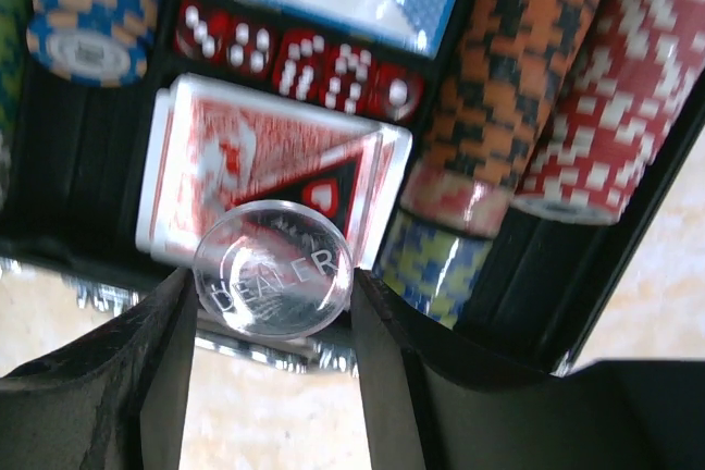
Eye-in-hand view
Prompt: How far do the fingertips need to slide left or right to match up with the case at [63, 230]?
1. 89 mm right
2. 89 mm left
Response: 2

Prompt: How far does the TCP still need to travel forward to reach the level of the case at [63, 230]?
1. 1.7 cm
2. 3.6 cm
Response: 2

